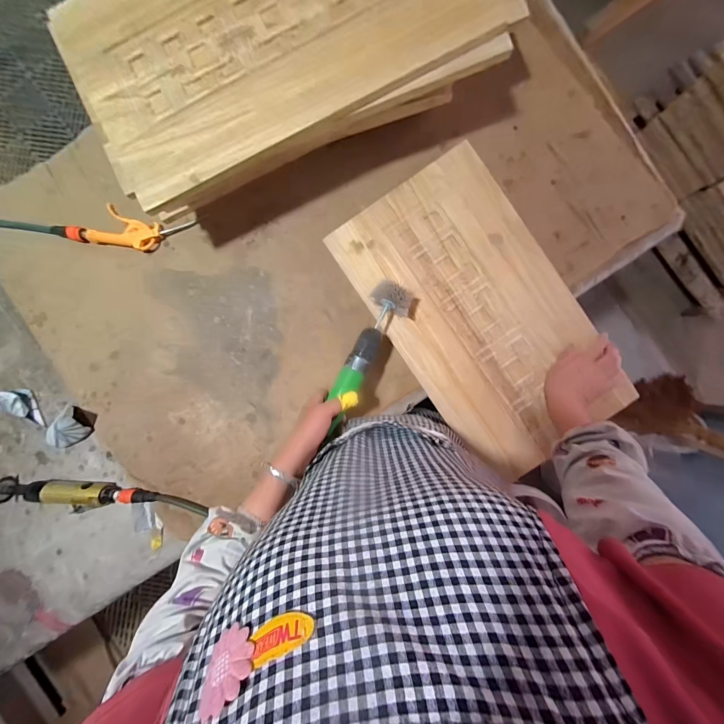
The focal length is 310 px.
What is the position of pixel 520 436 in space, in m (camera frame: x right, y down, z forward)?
(0.297, 0.139, 0.572)

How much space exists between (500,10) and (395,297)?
0.402m

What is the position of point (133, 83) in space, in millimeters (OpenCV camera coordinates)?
(-330, -402, 442)

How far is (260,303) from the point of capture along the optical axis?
593mm

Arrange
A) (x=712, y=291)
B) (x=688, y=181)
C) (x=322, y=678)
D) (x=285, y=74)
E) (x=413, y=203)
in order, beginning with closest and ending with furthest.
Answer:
(x=322, y=678)
(x=285, y=74)
(x=413, y=203)
(x=688, y=181)
(x=712, y=291)

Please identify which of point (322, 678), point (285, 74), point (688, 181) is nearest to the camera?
point (322, 678)

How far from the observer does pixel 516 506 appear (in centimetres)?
23.7

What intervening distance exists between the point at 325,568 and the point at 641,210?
768 millimetres

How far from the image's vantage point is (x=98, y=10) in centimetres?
44.2

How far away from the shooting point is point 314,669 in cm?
16.3

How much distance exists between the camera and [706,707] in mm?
158

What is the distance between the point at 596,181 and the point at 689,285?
1.205 m

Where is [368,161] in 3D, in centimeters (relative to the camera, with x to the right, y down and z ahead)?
(1.3, -39.4, 60.2)

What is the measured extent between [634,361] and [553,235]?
4.224ft

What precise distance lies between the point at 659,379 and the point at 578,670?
5.407ft

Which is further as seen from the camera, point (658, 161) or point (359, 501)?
point (658, 161)

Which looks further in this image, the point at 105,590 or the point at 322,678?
the point at 105,590

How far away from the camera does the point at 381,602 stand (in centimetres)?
18.6

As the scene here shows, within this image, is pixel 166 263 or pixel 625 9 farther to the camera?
pixel 625 9

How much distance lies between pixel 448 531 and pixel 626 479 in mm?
276

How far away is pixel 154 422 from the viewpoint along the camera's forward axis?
580 mm

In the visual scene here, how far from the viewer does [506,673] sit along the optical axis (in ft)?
0.500

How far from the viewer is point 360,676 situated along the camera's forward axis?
157mm
